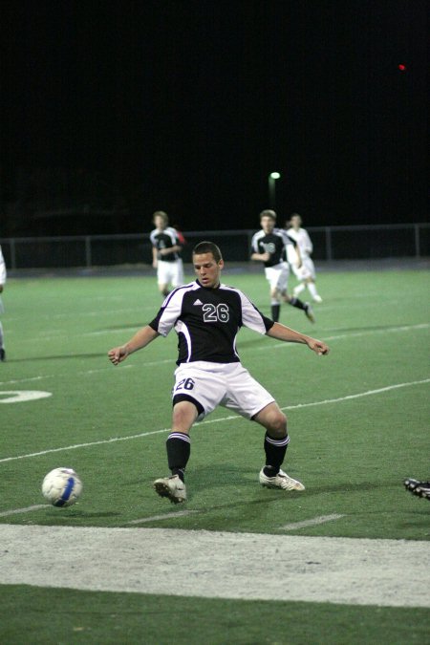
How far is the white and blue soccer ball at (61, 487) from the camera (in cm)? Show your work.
Edge pixels: (41, 487), (82, 487)
Real span ≈ 26.8 cm
Span in pixels = 82 - 41 = 41 px
Focal length ≈ 1170 px
Distance = focal length × real span / span in pixels = 1170 × 26.8 / 41 = 764.8 cm
